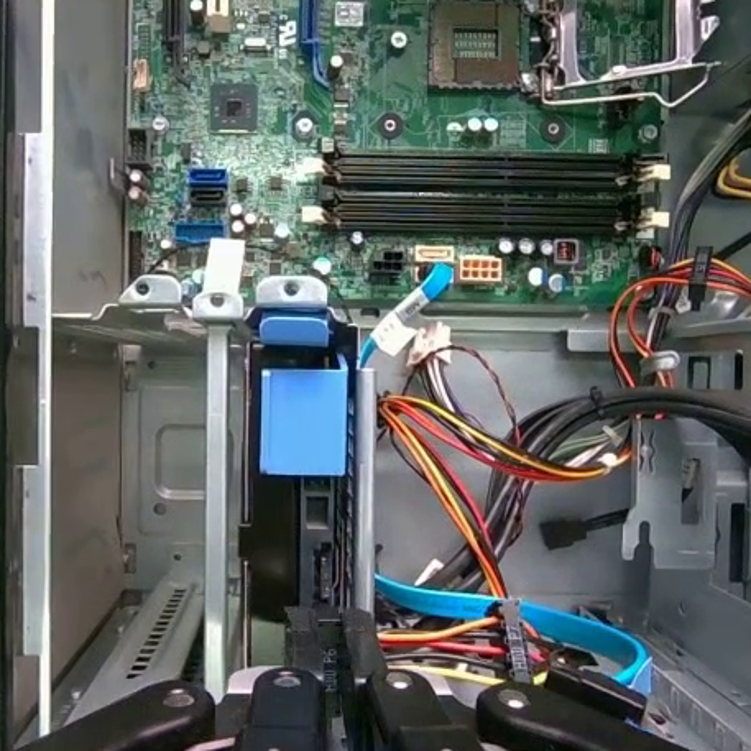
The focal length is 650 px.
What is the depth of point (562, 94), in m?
0.294
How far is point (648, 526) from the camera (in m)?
0.260
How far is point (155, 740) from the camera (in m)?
0.096
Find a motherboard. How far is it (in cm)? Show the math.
Pixel: (357, 129)
Edge pixels: (127, 144), (661, 144)
Size in pixels = 661 − 127 = 534 px
Real size ≈ 24.3 cm
Distance from the camera = focal length × real size / size in pixels = 650 × 24.3 / 534 = 29.6 cm
